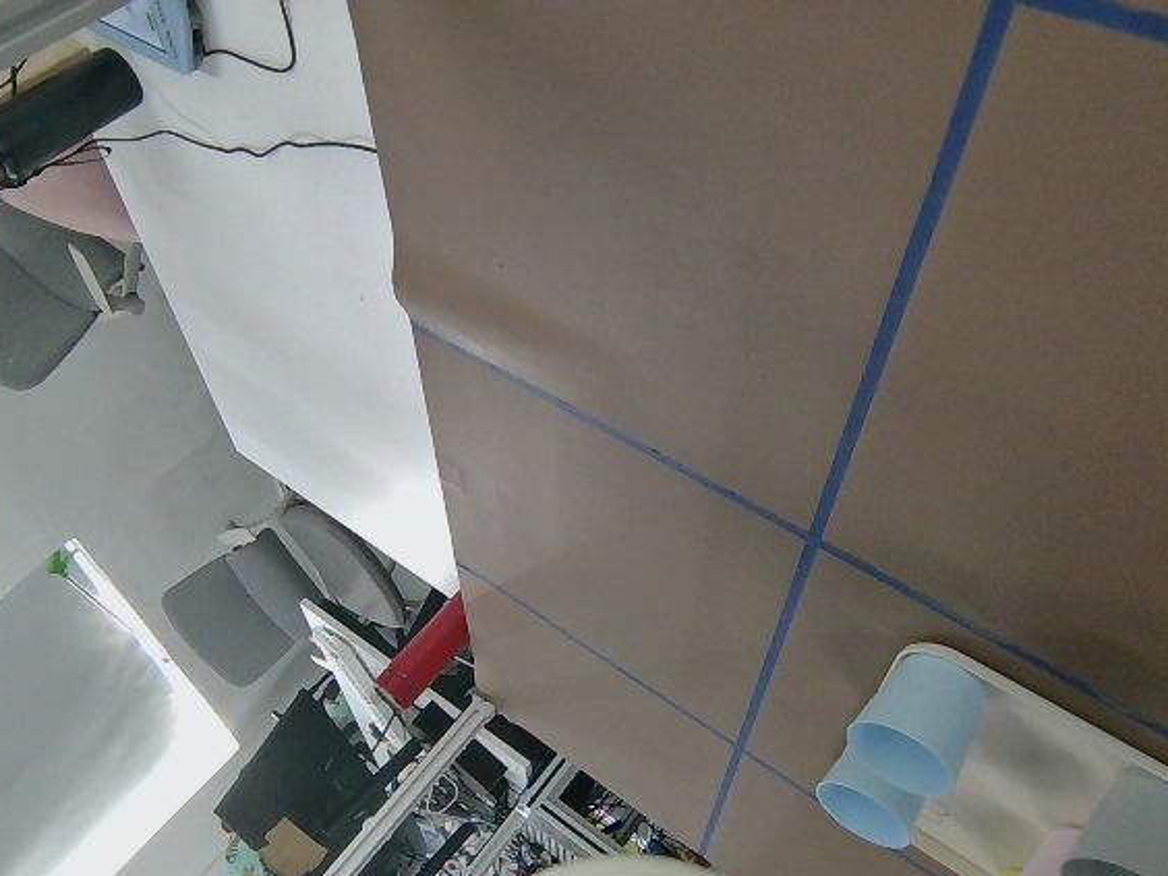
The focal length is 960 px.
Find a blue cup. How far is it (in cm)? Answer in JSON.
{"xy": [916, 730], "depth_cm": 64.2}
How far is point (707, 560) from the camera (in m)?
0.814
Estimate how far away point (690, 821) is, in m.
1.269
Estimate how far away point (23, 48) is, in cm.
45.3
